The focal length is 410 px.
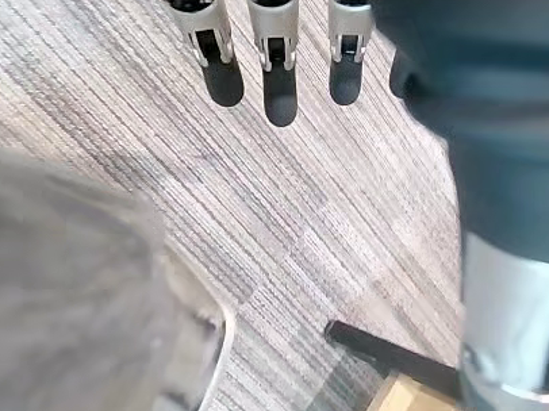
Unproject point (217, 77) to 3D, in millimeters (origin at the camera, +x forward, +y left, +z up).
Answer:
(160, 22, 51)

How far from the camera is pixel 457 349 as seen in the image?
1.854ft

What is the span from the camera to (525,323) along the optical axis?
65mm

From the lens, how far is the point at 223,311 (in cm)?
39.4

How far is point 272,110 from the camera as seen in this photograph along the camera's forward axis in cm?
17.9

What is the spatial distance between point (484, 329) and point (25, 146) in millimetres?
344

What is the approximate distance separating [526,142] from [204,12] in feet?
0.352

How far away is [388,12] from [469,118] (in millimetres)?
17

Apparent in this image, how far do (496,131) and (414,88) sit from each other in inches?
0.50

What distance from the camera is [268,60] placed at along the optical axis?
16.9cm

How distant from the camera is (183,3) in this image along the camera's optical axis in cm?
11.2

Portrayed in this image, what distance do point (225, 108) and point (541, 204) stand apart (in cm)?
37.4

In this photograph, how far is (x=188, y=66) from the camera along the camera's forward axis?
1.260 feet

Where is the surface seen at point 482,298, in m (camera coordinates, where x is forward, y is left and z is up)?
(0.068, -0.035, -0.015)

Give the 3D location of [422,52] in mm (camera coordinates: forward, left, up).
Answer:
(50, -19, 20)

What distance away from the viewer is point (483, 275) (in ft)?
0.214

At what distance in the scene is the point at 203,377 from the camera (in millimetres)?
383
